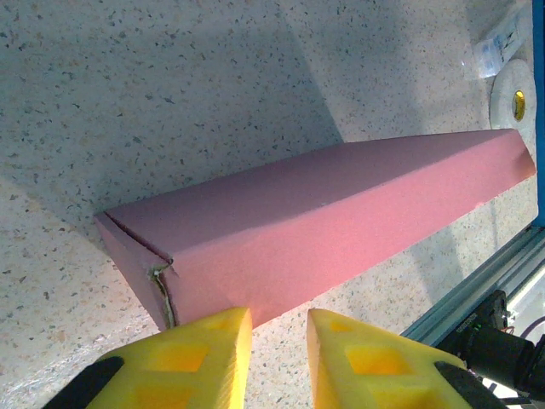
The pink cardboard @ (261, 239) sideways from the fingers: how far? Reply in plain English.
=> For the pink cardboard @ (261, 239): 0.5 cm to the left.
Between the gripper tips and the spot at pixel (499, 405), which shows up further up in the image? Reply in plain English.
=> The gripper tips are further up in the image.
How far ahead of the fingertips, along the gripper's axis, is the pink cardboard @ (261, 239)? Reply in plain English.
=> About 1.2 cm along the axis.
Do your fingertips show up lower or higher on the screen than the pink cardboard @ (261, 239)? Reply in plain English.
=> The fingertips are lower in the photo.
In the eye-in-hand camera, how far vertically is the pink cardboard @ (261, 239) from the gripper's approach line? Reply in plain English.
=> Target offset 2.1 cm up.
